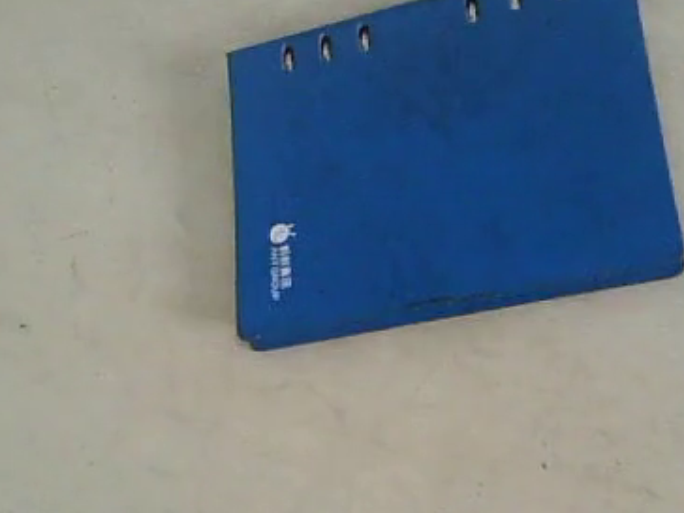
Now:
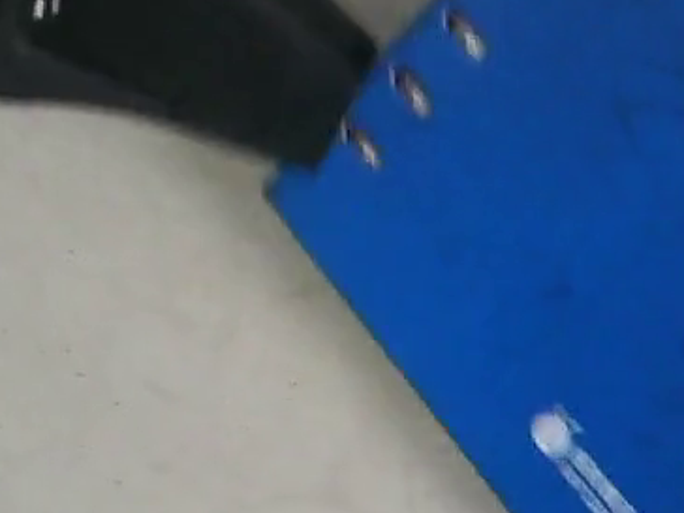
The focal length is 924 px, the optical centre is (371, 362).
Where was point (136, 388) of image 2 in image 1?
[139, 467]
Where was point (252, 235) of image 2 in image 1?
[242, 354]
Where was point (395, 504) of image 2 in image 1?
out of view
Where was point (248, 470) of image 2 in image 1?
out of view
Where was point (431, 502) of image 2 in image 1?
out of view
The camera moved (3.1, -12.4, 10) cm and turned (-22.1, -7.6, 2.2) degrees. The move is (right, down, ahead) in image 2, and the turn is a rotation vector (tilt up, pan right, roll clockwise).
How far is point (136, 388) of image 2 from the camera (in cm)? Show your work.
Match in image 1: (139, 467)
Lens distortion: small
Without the rotation = (139, 467) rotated by (22.1, 7.6, -2.2) degrees = (260, 112)
Parallax in y = 112 - 388 = -276 px
Pixels from centre = 112 - 362 = -250 px
Depth = (focal length · move down - pixels from centre · move ahead) / parallax = (924 · (-12.4) - (-250) · 10) / (-276) = (-11457.6 - (-2500)) / (-276) = -8957.6 / (-276) = 32.5 cm
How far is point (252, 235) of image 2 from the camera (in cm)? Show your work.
Match in image 1: (242, 354)
Lens distortion: small
Without the rotation = (242, 354) rotated by (22.1, 7.6, -2.2) degrees = (354, -18)
Parallax in y = -18 - 235 = -253 px
Pixels from centre = -18 - 362 = -380 px
Depth = (focal length · move down - pixels from centre · move ahead) / parallax = (924 · (-12.4) - (-380) · 10) / (-253) = (-11457.6 - (-3800)) / (-253) = -7657.6 / (-253) = 30.3 cm
